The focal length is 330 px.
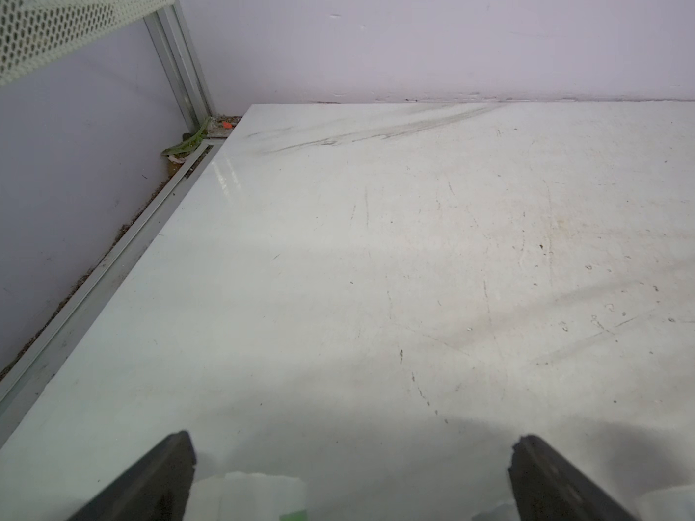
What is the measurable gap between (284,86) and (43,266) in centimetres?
30.0

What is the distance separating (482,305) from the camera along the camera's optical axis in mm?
203

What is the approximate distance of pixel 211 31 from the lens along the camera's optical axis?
15.20 inches

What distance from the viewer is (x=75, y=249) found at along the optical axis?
11.80 inches

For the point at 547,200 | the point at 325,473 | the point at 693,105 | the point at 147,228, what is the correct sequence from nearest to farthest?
the point at 325,473, the point at 547,200, the point at 147,228, the point at 693,105

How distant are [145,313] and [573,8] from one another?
1.461ft

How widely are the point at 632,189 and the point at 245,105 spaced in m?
0.427

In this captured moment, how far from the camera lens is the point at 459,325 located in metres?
0.195

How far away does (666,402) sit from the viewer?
0.512 ft

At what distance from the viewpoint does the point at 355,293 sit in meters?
0.219

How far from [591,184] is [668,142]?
0.365 ft

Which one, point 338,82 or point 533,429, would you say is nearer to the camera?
point 533,429

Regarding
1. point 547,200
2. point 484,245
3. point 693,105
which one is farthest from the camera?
point 693,105

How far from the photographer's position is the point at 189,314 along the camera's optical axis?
222 mm

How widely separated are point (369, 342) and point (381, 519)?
0.080 meters

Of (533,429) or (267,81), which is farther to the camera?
(267,81)

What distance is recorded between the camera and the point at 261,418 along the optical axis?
0.173 metres

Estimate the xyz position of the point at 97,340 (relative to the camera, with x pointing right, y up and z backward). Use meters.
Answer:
(-0.160, -0.048, -0.217)

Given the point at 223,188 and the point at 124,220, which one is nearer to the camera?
the point at 223,188

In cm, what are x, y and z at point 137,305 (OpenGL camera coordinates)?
(-14.5, -2.9, -23.3)

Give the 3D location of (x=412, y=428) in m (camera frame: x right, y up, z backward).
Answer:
(0.032, -0.078, -0.162)

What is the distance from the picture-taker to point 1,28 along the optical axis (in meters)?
0.138

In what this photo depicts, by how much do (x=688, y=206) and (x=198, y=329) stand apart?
0.365 meters
